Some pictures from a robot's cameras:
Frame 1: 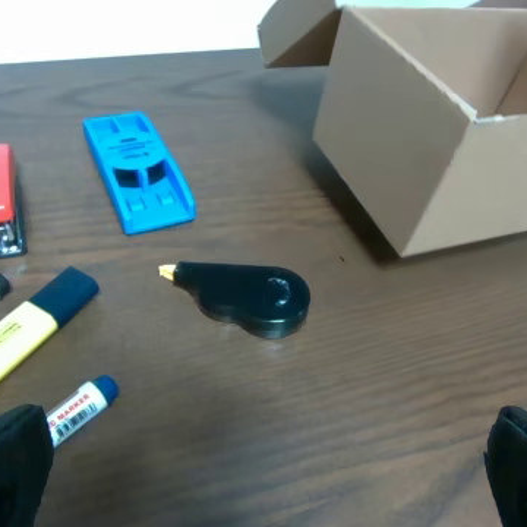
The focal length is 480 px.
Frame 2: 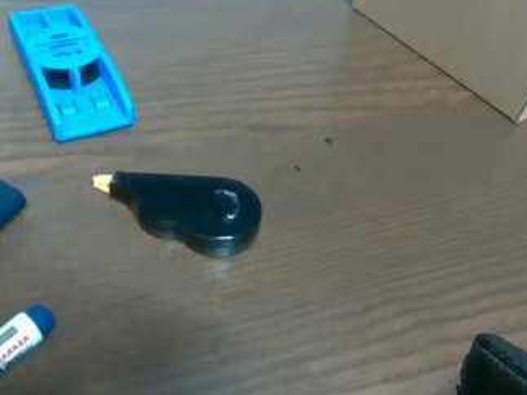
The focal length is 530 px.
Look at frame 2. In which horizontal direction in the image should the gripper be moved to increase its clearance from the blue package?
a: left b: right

b: right

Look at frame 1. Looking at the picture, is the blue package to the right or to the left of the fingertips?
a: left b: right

a: left

